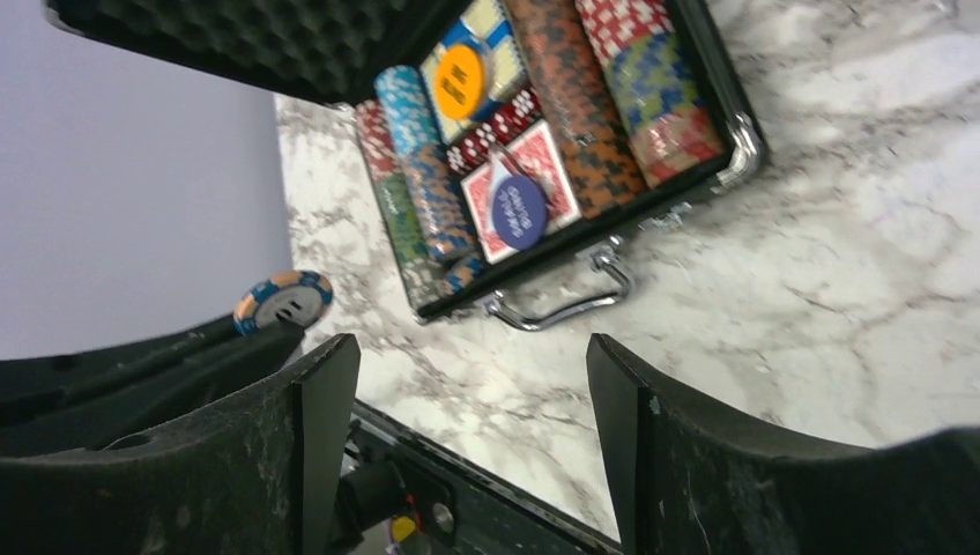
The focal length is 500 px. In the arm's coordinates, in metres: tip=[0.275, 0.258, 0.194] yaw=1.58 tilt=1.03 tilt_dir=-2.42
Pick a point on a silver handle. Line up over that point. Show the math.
Silver handle: at (600, 254)
Spot straight below the gripper: (730, 277)
Error right in the image ~ -0.059 m
Error up in the image ~ 0.011 m
Image right, in the arm's axes = (cos(yaw), sin(yaw)) = (cos(1.58), sin(1.58)) = (-0.009, 1.000)
Image up, in the arm's axes = (-sin(yaw), cos(yaw)) = (-1.000, -0.009)
Move = error right * image right + error up * image up = -0.059 * (-0.009, 1.000) + 0.011 * (-1.000, -0.009) = (-0.010, -0.059) m
Goal = tip + move = (0.275, 0.258) + (-0.010, -0.059) = (0.265, 0.199) m
Distance to move = sqrt((-0.010)**2 + (-0.059)**2) = 0.060 m
Lined up to begin with (within 0.02 m)? 0.060 >= 0.02, so no
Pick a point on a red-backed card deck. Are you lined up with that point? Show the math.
Red-backed card deck: at (532, 149)
Spot straight below the gripper: (730, 277)
Error right in the image ~ -0.115 m
Error up in the image ~ 0.073 m
Image right, in the arm's axes = (cos(yaw), sin(yaw)) = (cos(1.58), sin(1.58)) = (-0.009, 1.000)
Image up, in the arm's axes = (-sin(yaw), cos(yaw)) = (-1.000, -0.009)
Move = error right * image right + error up * image up = -0.115 * (-0.009, 1.000) + 0.073 * (-1.000, -0.009) = (-0.072, -0.116) m
Goal = tip + move = (0.275, 0.258) + (-0.072, -0.116) = (0.203, 0.142) m
Distance to move = sqrt((-0.072)**2 + (-0.116)**2) = 0.137 m
Lined up (within 0.02 m)? 0.137 >= 0.02, so no
